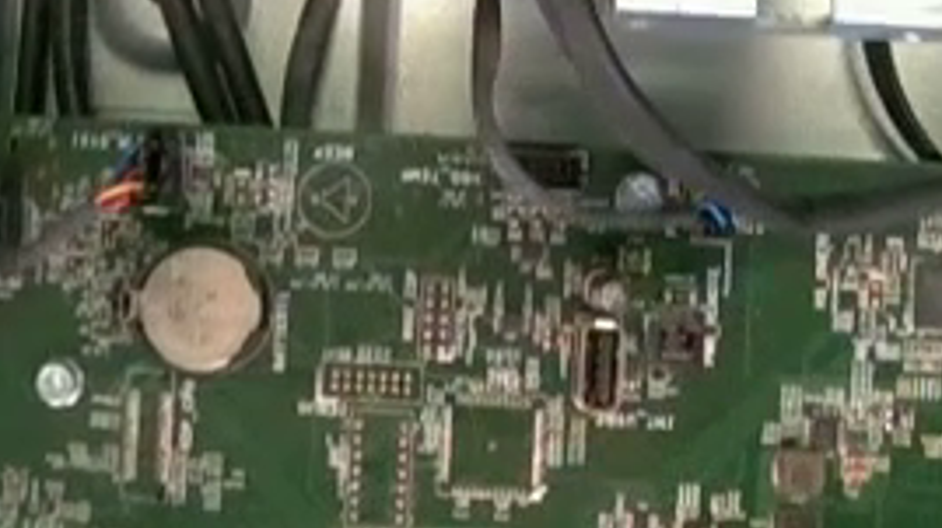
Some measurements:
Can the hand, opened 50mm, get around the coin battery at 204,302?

Yes.

